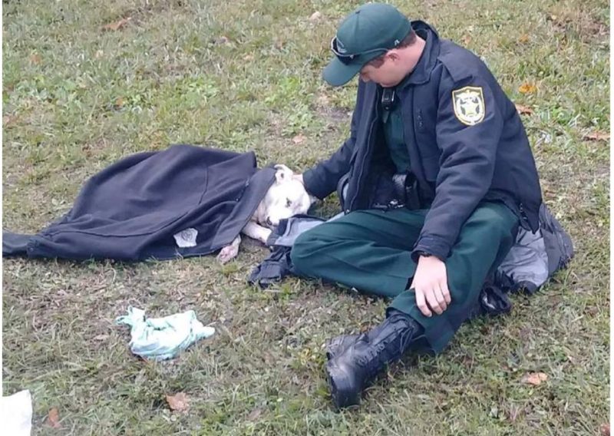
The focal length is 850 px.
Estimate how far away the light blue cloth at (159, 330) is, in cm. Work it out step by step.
Edges: (116, 322), (214, 328)
True size: about 37.3 cm
Apparent size = sqrt((214 - 116)^2 + (328 - 322)^2) = 98 px
Depth = focal length * true size / apparent size = 850 * 37.3 / 98 = 323.5 cm
